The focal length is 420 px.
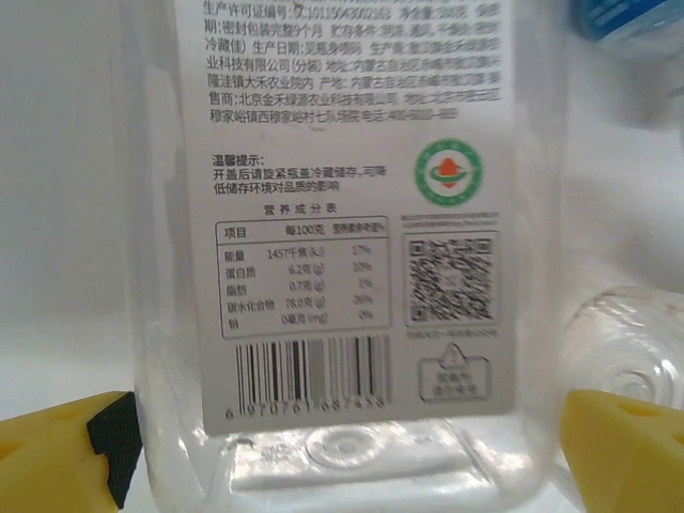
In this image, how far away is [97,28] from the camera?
0.373ft

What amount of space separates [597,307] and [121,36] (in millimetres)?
166

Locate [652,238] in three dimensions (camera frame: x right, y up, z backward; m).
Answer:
(0.102, 0.006, -0.137)

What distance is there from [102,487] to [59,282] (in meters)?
0.06

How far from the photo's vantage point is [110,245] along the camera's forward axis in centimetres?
12.0

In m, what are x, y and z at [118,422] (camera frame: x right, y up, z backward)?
(-0.046, -0.034, -0.086)

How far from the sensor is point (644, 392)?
0.14 meters

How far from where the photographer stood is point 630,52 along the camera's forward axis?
130mm

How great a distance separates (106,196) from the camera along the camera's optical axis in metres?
0.12

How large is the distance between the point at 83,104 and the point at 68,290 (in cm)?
5.3

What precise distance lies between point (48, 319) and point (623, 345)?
18.1cm

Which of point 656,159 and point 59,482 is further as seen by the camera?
point 656,159

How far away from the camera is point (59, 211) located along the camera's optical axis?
118mm

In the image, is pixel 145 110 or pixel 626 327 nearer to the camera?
pixel 145 110

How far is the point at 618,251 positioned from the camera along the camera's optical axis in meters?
0.14

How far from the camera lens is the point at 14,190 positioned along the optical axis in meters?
0.12

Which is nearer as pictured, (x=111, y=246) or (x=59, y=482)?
(x=59, y=482)
